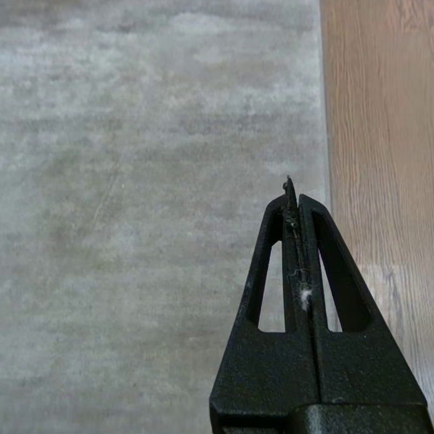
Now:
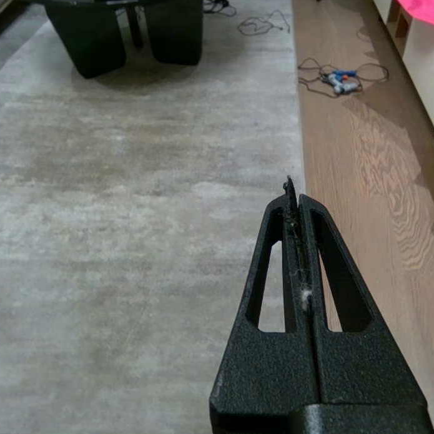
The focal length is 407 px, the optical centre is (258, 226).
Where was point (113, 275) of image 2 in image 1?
[73, 136]
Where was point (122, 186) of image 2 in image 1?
[77, 20]
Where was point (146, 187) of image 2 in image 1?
[110, 20]
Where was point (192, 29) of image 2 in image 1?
out of view
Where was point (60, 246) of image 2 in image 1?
[2, 101]
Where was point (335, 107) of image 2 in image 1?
out of view
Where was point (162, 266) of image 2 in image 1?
[135, 125]
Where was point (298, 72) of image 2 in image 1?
out of view
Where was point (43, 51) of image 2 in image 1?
out of view
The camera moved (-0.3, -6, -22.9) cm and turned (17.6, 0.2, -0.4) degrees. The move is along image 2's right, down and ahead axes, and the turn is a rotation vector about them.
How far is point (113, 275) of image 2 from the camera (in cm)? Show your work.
Match in image 1: (73, 136)
Lens distortion: small
With the camera's turn undone = (73, 136) rotated by (-17.6, -0.2, 0.4) degrees = (75, 261)
Disparity in x = 75 - 113 = -38 px
Pixels from centre = 75 - 258 = -183 px
Depth = (focal length * move right - pixels from centre * move ahead) / disparity = (407 * (-0.3) - (-183) * (-22.9)) / (-38) = (-122.1 - 4190.7) / (-38) = -4312.8 / (-38) = 113.5 cm
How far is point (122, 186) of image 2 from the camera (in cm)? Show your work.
Match in image 1: (77, 20)
Lens distortion: small
With the camera's turn undone = (77, 20) rotated by (-17.6, -0.2, 0.4) degrees = (94, 158)
Disparity in x = 94 - 122 = -28 px
Pixels from centre = 94 - 258 = -164 px
Depth = (focal length * move right - pixels from centre * move ahead) / disparity = (407 * (-0.3) - (-164) * (-22.9)) / (-28) = (-122.1 - 3755.6) / (-28) = -3877.7 / (-28) = 138.5 cm
